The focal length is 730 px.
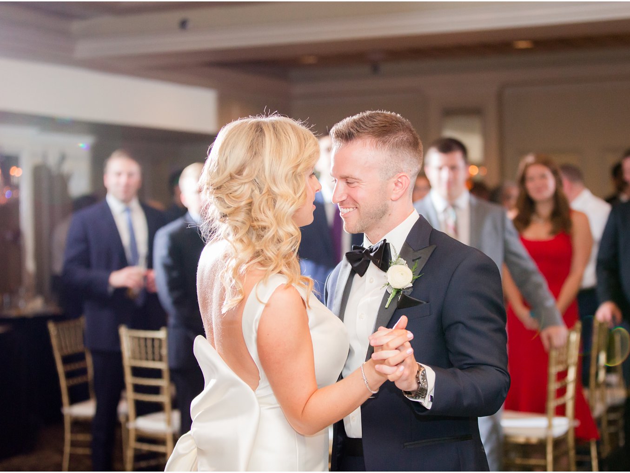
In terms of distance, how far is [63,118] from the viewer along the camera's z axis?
23.3ft

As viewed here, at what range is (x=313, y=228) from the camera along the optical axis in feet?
14.5

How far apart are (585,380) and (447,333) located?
4179mm

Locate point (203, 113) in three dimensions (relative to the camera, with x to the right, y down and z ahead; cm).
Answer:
(-133, -148, 880)

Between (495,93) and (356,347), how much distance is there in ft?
27.2

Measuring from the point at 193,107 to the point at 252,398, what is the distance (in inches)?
279

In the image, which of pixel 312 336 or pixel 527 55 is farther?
pixel 527 55

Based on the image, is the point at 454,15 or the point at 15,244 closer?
the point at 454,15

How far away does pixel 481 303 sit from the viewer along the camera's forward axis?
1926mm

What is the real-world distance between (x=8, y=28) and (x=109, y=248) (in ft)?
7.91

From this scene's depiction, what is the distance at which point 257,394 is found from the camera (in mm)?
1959

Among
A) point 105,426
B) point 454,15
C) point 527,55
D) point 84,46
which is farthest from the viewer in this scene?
point 527,55

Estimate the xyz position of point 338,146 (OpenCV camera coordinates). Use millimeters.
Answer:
(69, -267, 2169)

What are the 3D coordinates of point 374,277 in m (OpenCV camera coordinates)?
(0.17, 0.12, 2.13)

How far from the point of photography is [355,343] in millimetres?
2081

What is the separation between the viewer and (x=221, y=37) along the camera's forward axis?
6.28m

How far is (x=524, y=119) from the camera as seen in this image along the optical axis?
10.1m

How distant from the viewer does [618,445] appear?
17.2 feet

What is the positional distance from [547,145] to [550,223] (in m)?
5.20

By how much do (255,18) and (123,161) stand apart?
1797 mm

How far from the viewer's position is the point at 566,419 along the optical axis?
404cm

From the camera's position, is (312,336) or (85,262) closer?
(312,336)

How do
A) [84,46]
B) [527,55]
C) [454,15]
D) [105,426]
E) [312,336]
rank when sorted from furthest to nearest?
1. [527,55]
2. [84,46]
3. [454,15]
4. [105,426]
5. [312,336]
